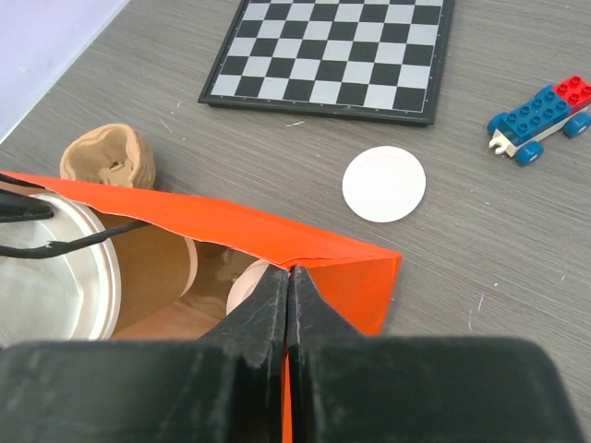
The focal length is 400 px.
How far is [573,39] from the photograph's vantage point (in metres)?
0.498

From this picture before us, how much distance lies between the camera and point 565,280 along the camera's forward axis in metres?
0.390

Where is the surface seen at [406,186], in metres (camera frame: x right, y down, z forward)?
(0.126, -0.039, 0.452)

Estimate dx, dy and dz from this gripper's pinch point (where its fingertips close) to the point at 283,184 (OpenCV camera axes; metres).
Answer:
(-0.012, -0.066, 0.350)

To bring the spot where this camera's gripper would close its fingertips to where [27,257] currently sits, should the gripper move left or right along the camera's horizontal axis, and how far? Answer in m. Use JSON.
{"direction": "left", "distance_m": 0.123}

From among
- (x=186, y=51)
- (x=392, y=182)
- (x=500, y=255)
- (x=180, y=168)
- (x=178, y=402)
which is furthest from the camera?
(x=186, y=51)

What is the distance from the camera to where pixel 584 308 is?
1.233ft

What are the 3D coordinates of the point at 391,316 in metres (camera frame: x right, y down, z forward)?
(0.099, 0.097, 0.410)

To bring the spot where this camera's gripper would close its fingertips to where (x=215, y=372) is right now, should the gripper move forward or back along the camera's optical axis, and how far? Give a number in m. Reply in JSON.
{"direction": "back", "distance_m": 0.115}

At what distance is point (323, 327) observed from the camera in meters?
0.088

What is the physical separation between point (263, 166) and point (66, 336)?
1.176 ft

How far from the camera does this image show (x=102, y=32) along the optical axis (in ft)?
2.288

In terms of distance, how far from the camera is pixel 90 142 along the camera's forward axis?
1.627 feet

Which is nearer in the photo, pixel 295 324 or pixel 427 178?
pixel 295 324

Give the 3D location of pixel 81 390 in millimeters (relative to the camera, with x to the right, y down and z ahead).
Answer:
(-17, 14, 32)

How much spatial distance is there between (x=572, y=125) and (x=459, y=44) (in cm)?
18.3

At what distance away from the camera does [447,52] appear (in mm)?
529

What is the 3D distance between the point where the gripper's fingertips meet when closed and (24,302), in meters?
0.140

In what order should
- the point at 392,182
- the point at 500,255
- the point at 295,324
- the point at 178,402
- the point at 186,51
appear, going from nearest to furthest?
the point at 178,402
the point at 295,324
the point at 500,255
the point at 392,182
the point at 186,51

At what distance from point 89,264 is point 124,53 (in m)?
0.593

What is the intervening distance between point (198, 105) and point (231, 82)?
6.2cm

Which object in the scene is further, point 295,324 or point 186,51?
point 186,51

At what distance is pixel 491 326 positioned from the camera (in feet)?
1.268

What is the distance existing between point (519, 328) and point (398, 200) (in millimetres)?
175

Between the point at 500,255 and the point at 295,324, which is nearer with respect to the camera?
the point at 295,324

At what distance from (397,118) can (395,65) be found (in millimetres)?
84

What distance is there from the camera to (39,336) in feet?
0.627
